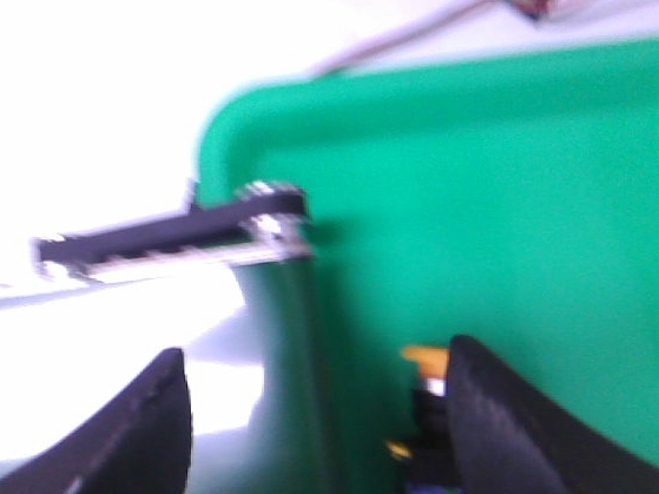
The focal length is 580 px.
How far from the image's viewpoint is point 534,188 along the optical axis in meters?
0.290

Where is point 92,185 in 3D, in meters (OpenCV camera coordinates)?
(-0.119, -0.031, 0.290)

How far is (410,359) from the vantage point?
0.894ft

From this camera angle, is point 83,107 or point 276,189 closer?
point 276,189

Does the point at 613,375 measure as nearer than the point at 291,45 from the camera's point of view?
Yes

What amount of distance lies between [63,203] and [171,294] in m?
0.114

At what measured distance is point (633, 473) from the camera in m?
0.070

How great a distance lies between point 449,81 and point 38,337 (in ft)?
0.669

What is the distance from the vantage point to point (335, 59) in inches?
12.01

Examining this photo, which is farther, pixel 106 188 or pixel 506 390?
pixel 106 188

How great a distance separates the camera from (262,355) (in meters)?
0.208

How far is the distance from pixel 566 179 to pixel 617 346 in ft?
0.268

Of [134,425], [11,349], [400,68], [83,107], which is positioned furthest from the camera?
[83,107]

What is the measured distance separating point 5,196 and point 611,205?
0.984 ft

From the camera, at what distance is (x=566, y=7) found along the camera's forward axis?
303 millimetres

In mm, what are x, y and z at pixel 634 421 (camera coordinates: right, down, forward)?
(137, 78, 270)

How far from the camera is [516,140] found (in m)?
0.294

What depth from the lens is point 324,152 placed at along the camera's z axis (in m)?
0.291

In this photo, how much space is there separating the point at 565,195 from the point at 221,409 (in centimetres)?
19.4

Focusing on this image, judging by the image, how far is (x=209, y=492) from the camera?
200 millimetres

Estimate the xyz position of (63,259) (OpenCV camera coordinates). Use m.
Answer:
(-0.103, 0.005, 0.222)

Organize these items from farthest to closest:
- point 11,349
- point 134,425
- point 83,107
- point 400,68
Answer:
1. point 83,107
2. point 400,68
3. point 11,349
4. point 134,425

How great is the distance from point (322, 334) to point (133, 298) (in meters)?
0.070
